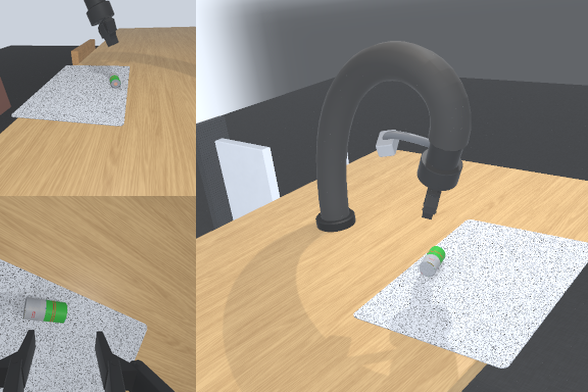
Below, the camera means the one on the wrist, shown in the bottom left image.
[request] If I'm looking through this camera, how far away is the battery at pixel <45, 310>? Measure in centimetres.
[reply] 21.5 cm
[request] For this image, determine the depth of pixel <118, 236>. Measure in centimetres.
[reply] 30.1 cm
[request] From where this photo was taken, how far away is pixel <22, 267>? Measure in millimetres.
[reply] 225 mm
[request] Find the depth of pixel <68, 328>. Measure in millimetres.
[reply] 268 mm
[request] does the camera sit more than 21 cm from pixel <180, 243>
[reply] yes
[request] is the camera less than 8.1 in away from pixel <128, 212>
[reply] no
